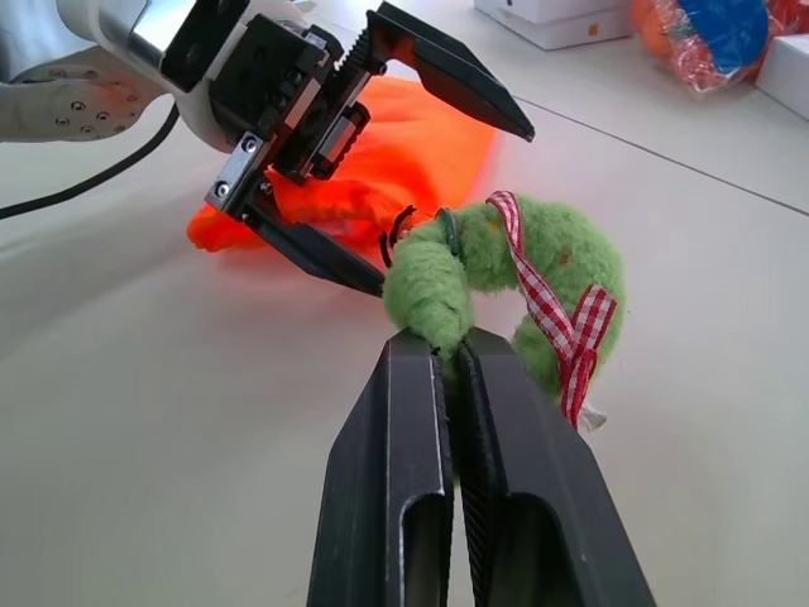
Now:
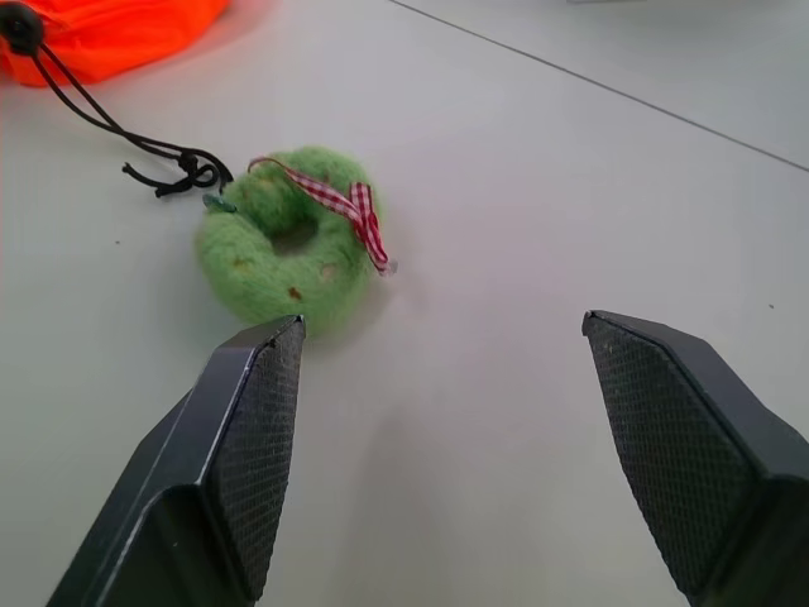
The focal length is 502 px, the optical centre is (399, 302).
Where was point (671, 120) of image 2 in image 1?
out of view
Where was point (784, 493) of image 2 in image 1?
on the gripper
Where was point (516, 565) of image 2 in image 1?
out of view
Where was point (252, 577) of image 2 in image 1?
on the gripper
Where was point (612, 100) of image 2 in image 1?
out of view
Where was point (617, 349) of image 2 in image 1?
on the gripper
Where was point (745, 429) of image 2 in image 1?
on the gripper
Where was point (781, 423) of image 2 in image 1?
on the gripper
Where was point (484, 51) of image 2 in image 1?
[734, 183]
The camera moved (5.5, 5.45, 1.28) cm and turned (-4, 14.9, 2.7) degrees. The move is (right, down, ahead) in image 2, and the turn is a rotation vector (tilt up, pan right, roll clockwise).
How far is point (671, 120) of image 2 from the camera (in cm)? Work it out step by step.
Match in image 1: out of view, so can't triangulate
Depth ≈ 24.7 cm
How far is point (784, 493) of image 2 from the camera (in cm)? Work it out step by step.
Match in image 1: it moves with the camera, so can't triangulate
Depth ≈ 5.5 cm
